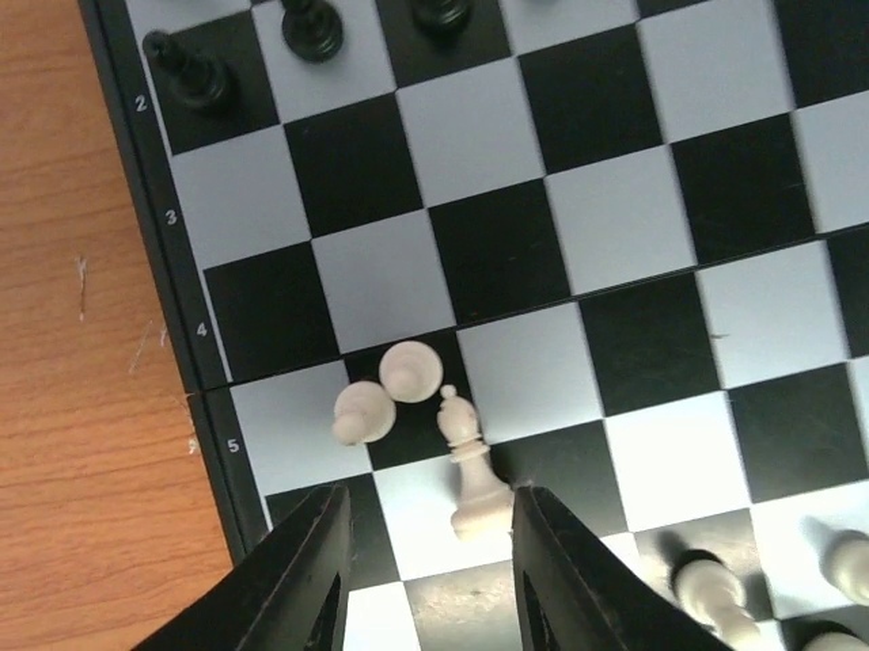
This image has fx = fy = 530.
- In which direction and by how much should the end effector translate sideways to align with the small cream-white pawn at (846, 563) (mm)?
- 105 mm to the right.
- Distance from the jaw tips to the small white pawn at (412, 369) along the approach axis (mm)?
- Approximately 45 mm.
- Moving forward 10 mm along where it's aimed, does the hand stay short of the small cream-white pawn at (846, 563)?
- Yep.
